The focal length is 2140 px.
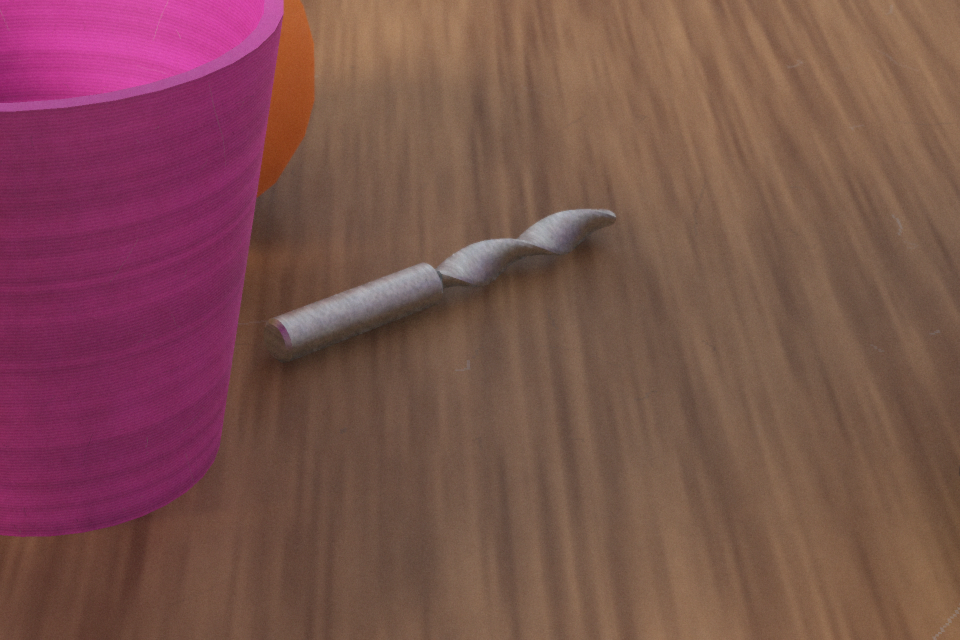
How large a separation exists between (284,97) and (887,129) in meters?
0.154

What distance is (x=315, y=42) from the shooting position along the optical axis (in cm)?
52.8

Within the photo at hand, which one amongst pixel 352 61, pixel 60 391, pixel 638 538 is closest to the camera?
pixel 60 391

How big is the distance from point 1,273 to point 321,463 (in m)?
0.075

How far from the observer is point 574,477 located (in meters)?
0.361

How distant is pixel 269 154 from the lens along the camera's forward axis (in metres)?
0.415

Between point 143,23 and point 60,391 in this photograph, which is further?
point 143,23

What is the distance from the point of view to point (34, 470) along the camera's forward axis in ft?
1.093

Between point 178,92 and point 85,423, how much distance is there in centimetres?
5.8

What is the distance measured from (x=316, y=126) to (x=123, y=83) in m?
0.118

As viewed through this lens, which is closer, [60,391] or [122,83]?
[60,391]

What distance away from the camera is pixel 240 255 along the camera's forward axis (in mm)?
340

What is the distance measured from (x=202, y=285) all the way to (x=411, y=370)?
0.228 feet

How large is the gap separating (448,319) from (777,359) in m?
0.063

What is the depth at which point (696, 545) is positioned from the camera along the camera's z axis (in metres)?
0.345

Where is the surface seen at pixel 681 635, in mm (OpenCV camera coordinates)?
(31, 48, 324)

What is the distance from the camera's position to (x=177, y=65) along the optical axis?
362mm

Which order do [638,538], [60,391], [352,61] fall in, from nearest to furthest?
[60,391] → [638,538] → [352,61]

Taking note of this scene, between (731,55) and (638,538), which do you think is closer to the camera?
(638,538)

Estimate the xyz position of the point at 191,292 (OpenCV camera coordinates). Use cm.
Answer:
(-4.4, -0.4, 32.8)

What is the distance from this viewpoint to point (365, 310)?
0.397 metres

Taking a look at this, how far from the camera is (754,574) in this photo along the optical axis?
0.338 m

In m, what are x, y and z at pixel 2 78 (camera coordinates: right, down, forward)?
(-0.082, -0.041, 0.368)
